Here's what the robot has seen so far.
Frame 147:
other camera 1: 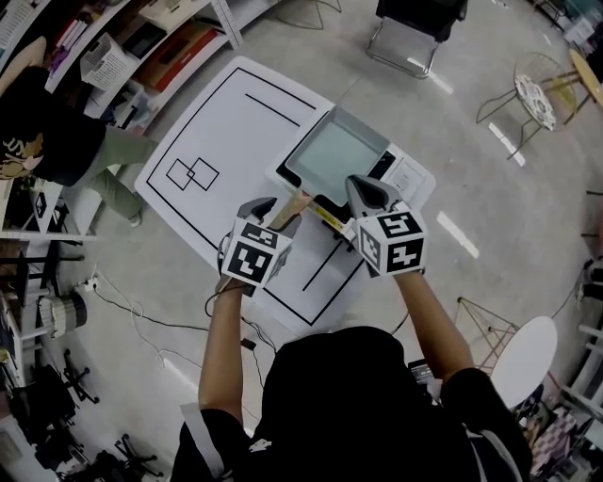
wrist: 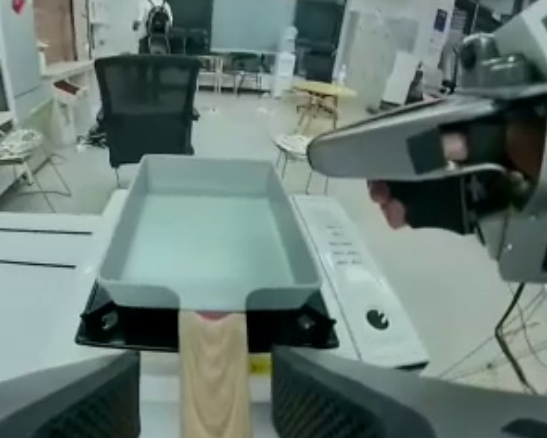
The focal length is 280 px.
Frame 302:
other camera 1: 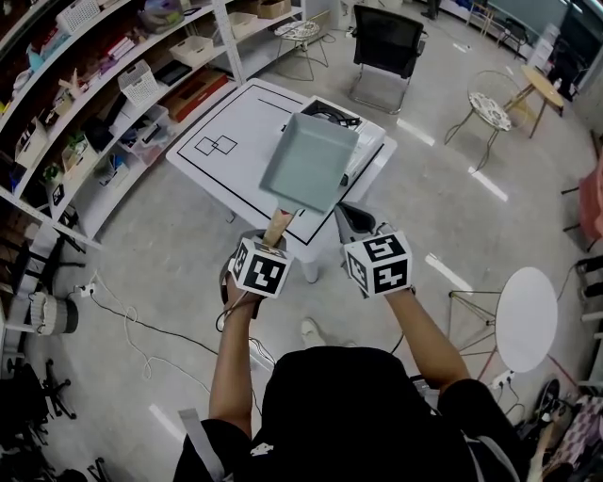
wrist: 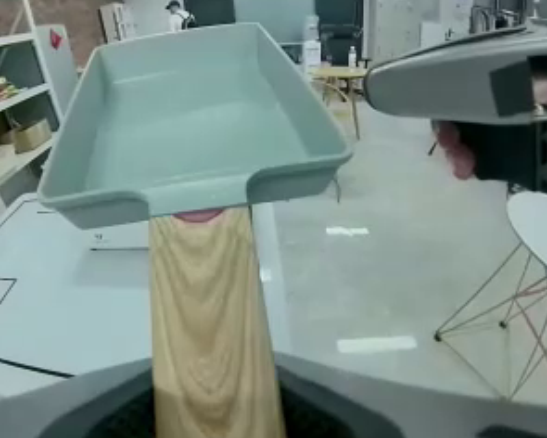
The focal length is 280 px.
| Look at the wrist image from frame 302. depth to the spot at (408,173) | 2.53m |
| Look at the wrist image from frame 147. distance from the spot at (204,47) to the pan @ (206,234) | 5.58m |
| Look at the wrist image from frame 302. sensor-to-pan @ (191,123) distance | 0.17m |
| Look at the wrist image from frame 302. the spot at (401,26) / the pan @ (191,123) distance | 6.34m |
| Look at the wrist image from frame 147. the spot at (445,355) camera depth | 1.34m |
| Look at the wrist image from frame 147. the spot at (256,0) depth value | 4.43m |
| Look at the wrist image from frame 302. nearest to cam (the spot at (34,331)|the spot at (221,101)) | the spot at (221,101) |
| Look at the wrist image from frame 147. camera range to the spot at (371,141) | 0.16m |
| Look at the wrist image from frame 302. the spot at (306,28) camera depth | 4.88m |
